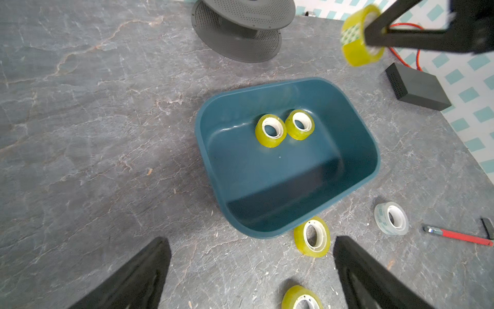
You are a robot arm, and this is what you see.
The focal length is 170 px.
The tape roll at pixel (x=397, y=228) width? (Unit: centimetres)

Roughly 4.9 centimetres

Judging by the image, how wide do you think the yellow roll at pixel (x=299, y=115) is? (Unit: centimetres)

Roughly 4.6 centimetres

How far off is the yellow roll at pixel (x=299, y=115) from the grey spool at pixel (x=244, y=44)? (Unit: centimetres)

Roughly 18.3 centimetres

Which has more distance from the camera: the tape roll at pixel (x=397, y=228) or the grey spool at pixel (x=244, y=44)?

The grey spool

